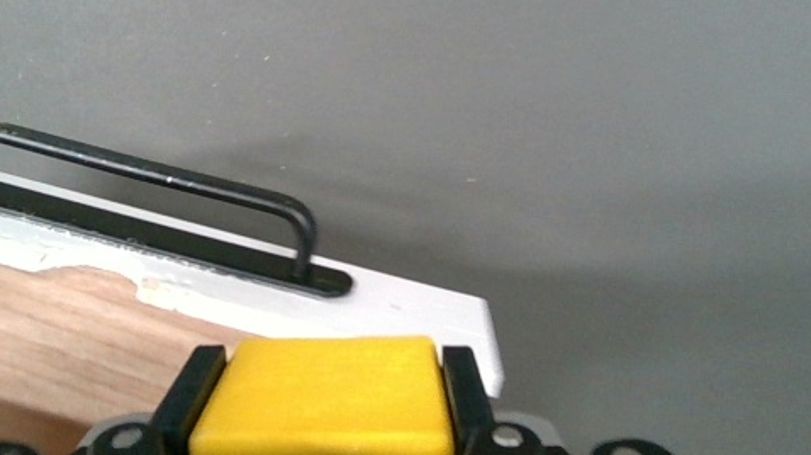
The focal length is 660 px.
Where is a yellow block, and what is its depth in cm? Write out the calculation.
Pixel: (321, 442)
Opposite edges: (190, 449), (452, 449)
Size in pixels = 452 − 190 = 262 px
Real size ≈ 4.8 cm
Depth = focal length × real size ÷ size in pixels = 660 × 4.8 ÷ 262 = 12.1 cm
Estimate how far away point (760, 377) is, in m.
0.428
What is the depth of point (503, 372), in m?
0.441
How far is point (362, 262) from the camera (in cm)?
43.6
